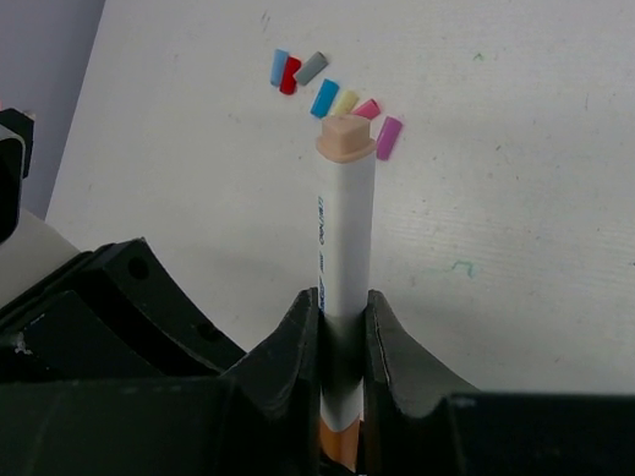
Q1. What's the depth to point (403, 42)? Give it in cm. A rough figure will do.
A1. 36 centimetres, roughly.

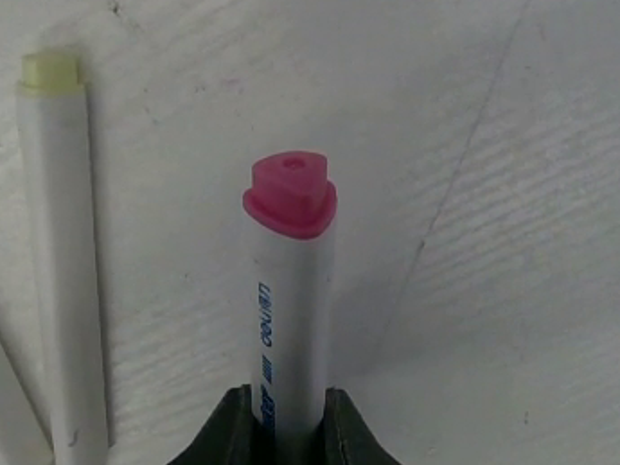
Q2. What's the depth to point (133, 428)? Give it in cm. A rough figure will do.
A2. 17 centimetres, roughly.

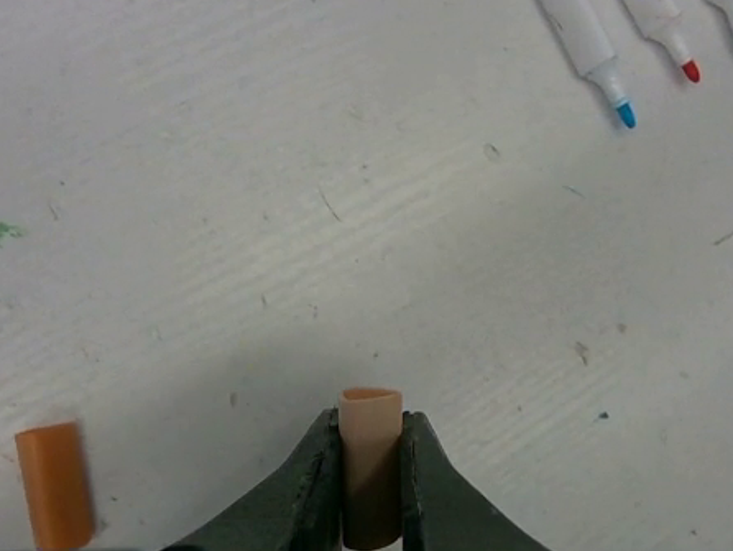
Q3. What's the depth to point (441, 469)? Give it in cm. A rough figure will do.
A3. 10 centimetres, roughly.

